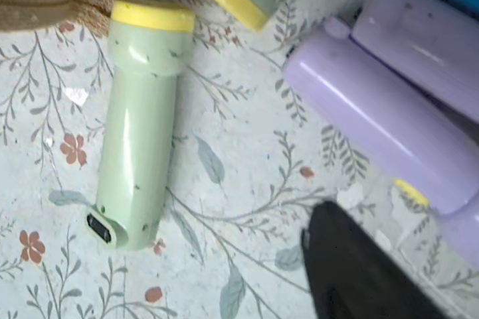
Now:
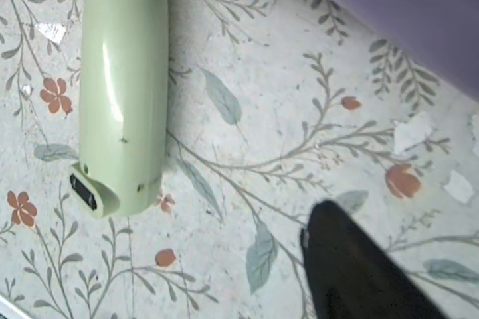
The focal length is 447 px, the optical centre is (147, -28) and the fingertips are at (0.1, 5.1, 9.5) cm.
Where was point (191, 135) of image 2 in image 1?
[183, 190]
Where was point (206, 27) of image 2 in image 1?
[202, 104]
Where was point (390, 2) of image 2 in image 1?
[338, 98]
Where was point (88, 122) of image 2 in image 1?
[108, 170]
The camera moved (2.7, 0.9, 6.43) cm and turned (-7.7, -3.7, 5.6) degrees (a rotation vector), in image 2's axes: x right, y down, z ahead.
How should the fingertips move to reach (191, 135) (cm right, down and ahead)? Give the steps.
In image 1: (183, 190)
Lens distortion: small
With the camera's turn undone = (183, 190) rotated by (7.7, 3.7, -5.6) degrees = (227, 116)
Parallax in x = 227 - 191 = 36 px
Pixels from centre = 227 - 147 = 80 px
Depth = (focal length · move right - pixels from centre · move ahead) / parallax = (447 · 2.7 - 80 · 6.43) / 36 = (1206.9 - 514.4) / 36 = 692.5 / 36 = 19.2 cm
Right of the camera ≈ 1.9 cm
Down from the camera ≈ 6.6 cm
Offset = (right, down, depth) - fingertips = (1.9, 6.6, 19.2) - (0.1, 5.1, 9.5) = (1.8, 1.5, 9.7) cm
Would the fingertips close on that exact spot? no
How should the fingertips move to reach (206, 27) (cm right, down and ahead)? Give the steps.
In image 1: (202, 104)
Lens distortion: small
With the camera's turn undone = (202, 104) rotated by (7.7, 3.7, -5.6) degrees = (239, 35)
Parallax in x = 239 - 206 = 33 px
Pixels from centre = 239 - 147 = 92 px
Depth = (focal length · move right - pixels from centre · move ahead) / parallax = (447 · 2.7 - 92 · 6.43) / 33 = (1206.9 - 591.56) / 33 = 615.34 / 33 = 18.6 cm
Right of the camera ≈ 2.5 cm
Down from the camera ≈ 2.1 cm
Offset = (right, down, depth) - fingertips = (2.5, 2.1, 18.6) - (0.1, 5.1, 9.5) = (2.4, -3.0, 9.1) cm
Would the fingertips close on that exact spot? no
